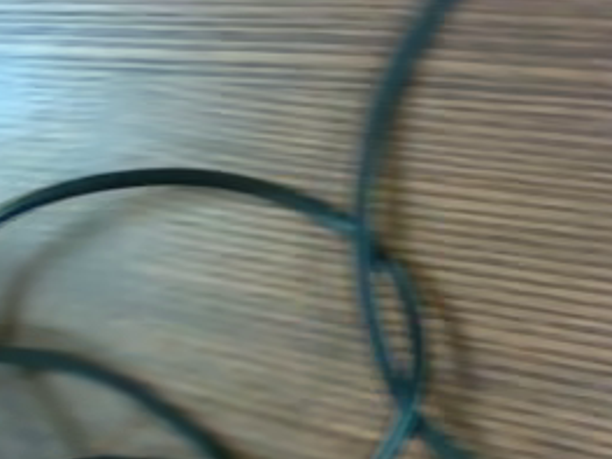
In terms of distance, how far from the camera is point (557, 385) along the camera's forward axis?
0.478 feet

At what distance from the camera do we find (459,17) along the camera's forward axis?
0.502 feet

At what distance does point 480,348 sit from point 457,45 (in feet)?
0.185

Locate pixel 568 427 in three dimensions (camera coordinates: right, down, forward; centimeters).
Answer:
(4.6, 3.6, 14.5)

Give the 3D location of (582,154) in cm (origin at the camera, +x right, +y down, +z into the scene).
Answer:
(4.7, -1.3, 14.8)

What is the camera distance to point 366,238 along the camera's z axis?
15.1cm

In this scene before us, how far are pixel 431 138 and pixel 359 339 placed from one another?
1.58 inches

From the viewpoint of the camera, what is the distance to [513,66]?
0.496 ft

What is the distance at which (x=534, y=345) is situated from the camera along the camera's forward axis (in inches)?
5.78

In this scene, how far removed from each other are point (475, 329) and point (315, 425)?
0.035 metres

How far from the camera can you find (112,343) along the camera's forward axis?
157mm

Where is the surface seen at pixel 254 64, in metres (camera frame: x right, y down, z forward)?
(-0.011, -0.033, 0.158)

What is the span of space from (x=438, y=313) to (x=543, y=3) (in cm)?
5.9

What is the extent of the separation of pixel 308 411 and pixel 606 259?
0.059 metres

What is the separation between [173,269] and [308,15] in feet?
0.188

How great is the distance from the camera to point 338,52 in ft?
0.510

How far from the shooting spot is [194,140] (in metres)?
0.158

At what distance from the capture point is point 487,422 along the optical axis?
147mm
